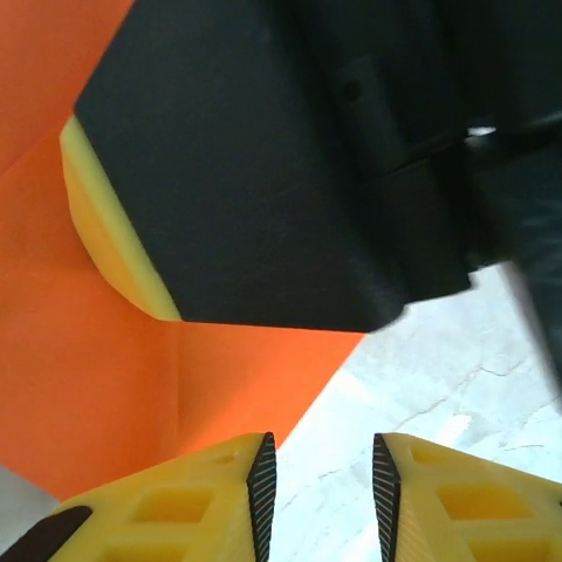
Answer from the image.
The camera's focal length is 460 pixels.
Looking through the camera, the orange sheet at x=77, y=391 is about 101 millimeters away.
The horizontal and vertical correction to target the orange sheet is 55 millimeters left and 6 millimeters up.
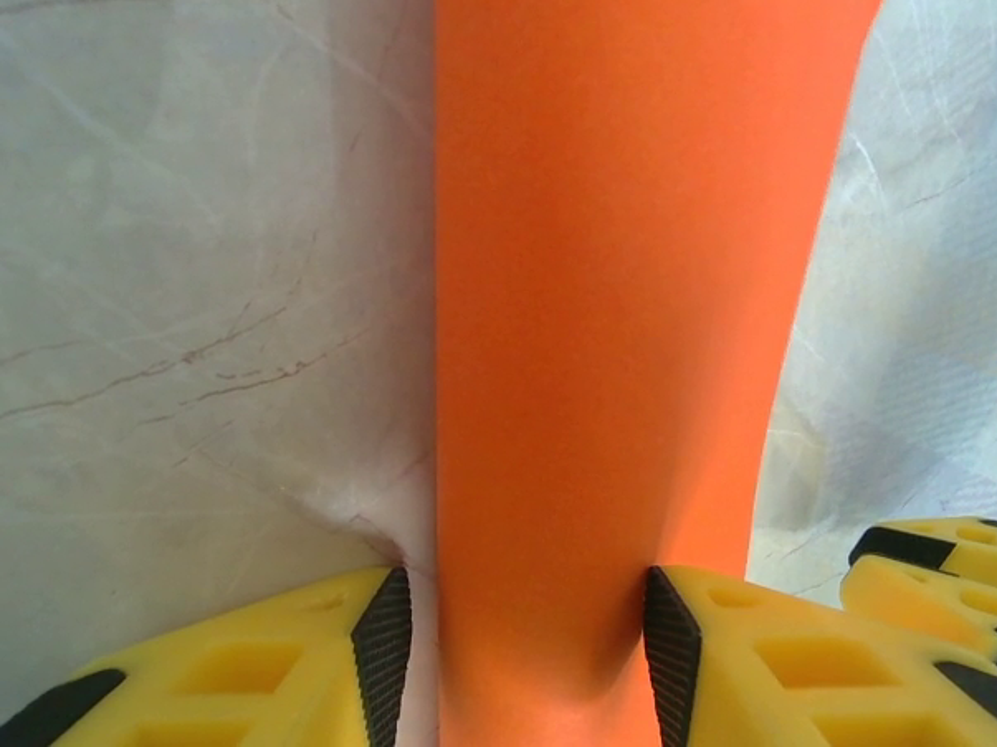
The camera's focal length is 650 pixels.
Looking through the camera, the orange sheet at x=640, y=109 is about 76 millimeters away.
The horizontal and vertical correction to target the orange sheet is 14 millimeters right and 65 millimeters up.
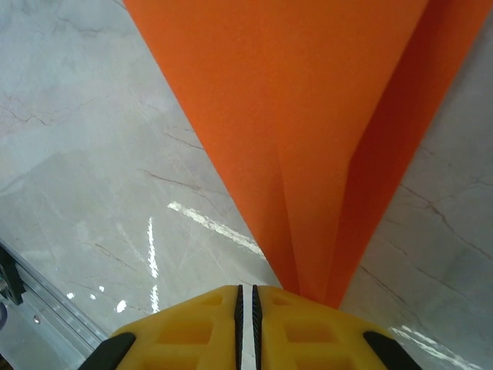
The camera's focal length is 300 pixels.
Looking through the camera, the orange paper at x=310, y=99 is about 64 millimeters away.
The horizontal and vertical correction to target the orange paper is 13 millimeters right and 61 millimeters up.
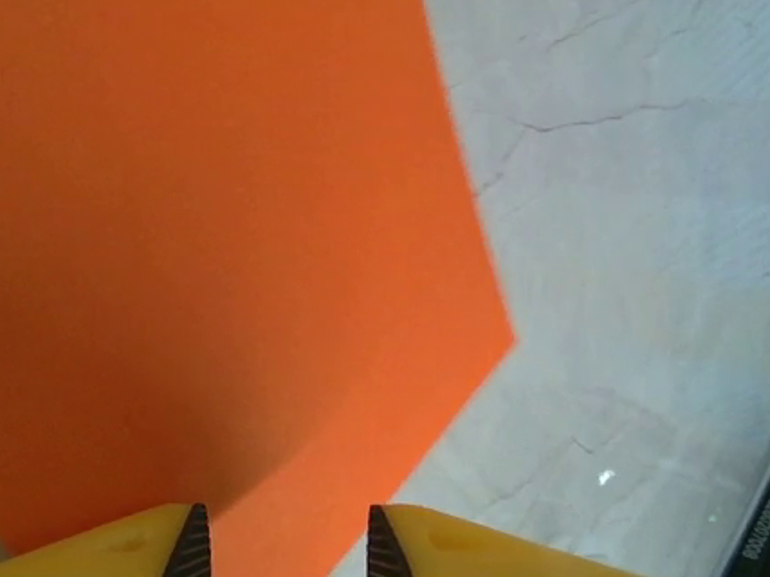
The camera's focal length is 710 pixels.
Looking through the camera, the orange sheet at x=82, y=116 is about 78 millimeters away.
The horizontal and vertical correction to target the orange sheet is 23 millimeters left and 54 millimeters up.
